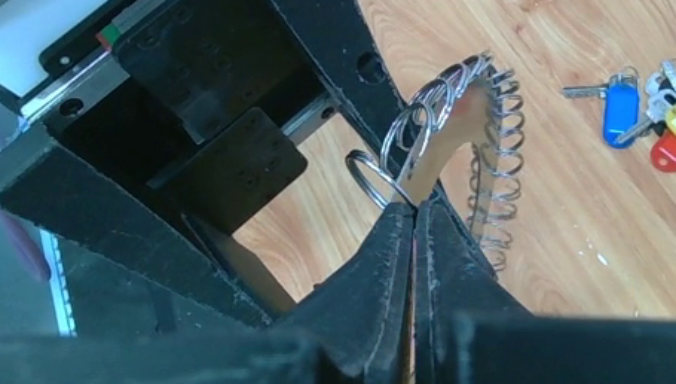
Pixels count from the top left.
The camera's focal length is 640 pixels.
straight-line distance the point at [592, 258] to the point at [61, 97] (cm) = 32.6
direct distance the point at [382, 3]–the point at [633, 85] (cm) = 20.7
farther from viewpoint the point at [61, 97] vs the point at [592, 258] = point at [592, 258]
